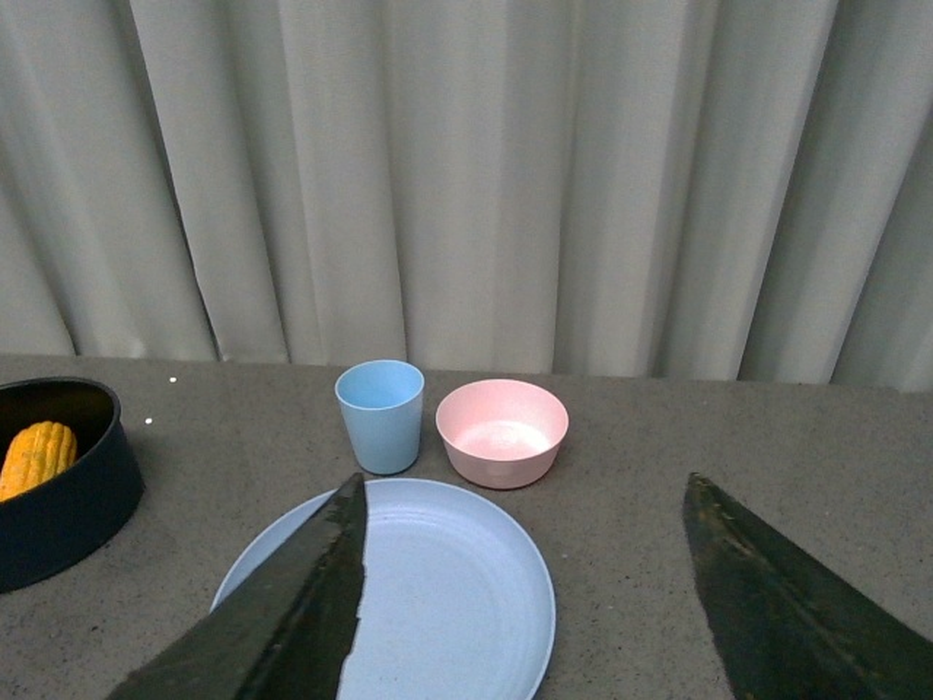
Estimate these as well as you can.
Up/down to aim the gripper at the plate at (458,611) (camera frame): down
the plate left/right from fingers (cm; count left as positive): 1.5
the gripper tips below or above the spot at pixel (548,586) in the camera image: above
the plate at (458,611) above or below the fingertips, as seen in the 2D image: below
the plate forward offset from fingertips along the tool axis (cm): 18.2
